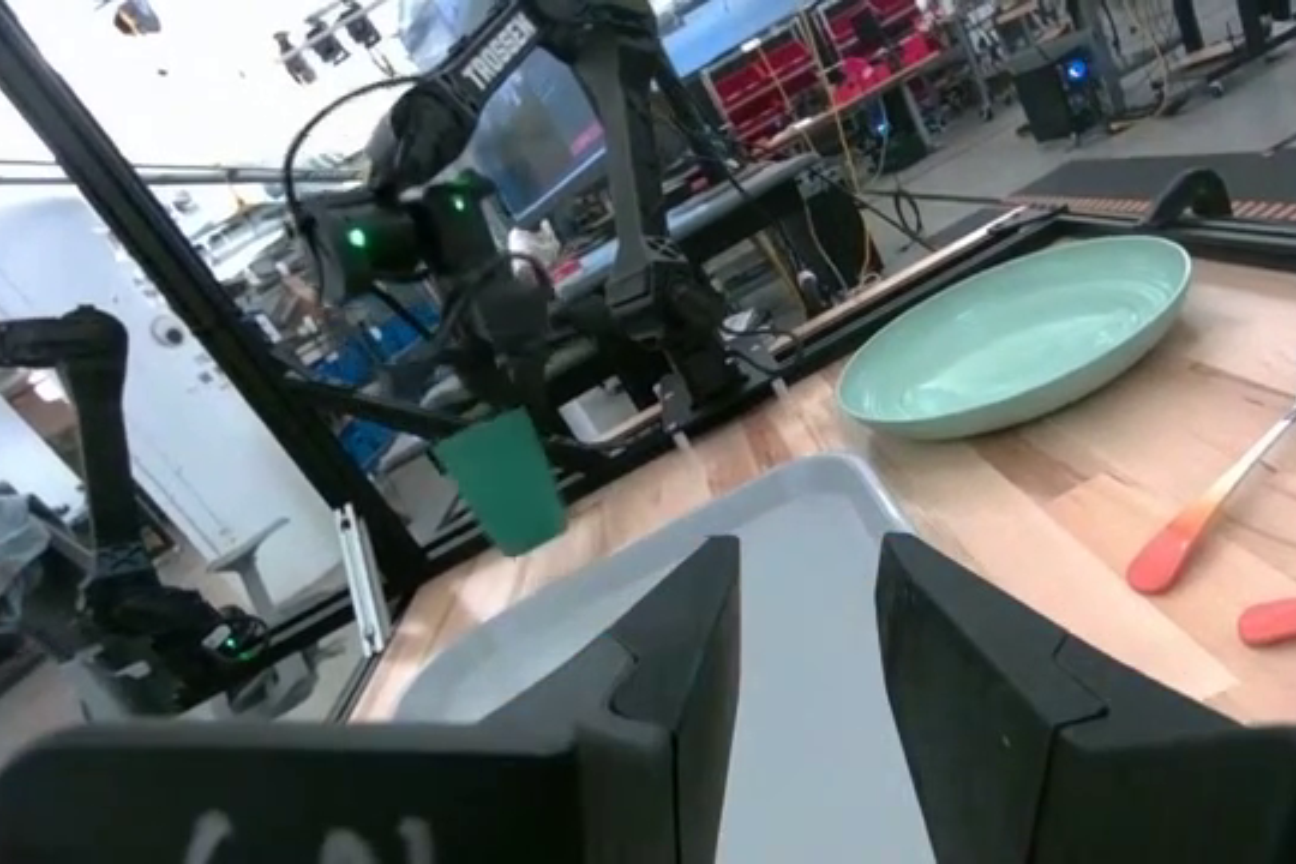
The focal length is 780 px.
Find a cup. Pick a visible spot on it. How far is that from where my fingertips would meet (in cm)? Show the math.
Where the fingertips would meet: at (811, 568), depth: about 10.9 cm
Cup: at (514, 483), depth: about 68.1 cm
Ahead = object depth - fingertip depth = 68.1 - 10.9 = 57.2 cm
Right of the fingertips: about -20.4 cm
Down from the fingertips: about 2.3 cm
Straight-line distance = sqrt(ahead^2 + right^2 + down^2) = sqrt(57.2^2 + (-20.4)^2 + 2.3^2) = 60.8 cm
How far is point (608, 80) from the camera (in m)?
0.714
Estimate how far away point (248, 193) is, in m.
4.722
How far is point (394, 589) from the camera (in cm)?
82.8
